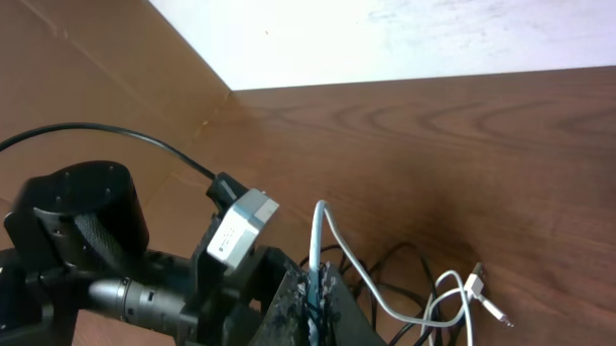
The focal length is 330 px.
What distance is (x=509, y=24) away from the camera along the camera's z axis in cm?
46.2

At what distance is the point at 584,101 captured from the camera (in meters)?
0.43

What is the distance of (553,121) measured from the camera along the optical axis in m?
0.44

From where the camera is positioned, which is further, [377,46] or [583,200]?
[377,46]

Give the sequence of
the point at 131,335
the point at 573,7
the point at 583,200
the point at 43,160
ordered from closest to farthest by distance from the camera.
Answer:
the point at 583,200, the point at 573,7, the point at 131,335, the point at 43,160

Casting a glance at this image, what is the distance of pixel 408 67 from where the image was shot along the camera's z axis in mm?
623

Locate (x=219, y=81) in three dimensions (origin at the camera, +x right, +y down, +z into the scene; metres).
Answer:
(-0.287, -0.297, 1.054)

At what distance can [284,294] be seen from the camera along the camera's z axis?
0.07 metres

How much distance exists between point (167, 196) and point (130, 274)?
721mm

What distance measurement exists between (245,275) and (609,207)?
0.39 m

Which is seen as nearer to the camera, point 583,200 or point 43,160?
point 583,200

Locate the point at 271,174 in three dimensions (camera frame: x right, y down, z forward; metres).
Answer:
(-0.078, 0.002, 0.706)

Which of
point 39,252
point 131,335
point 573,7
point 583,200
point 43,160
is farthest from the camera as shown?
point 43,160

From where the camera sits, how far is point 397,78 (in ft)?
2.17

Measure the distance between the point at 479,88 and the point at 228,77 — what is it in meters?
0.74

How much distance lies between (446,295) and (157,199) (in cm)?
80.7

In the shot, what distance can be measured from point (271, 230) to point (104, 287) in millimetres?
381

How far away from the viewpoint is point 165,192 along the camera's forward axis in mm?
925

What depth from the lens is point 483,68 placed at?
542mm

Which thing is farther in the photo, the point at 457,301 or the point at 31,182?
the point at 457,301

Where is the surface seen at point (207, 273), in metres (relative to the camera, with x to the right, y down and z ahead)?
(-0.070, 0.070, 0.225)

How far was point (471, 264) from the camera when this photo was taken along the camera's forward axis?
391 millimetres

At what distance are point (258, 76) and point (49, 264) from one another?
79.3 centimetres
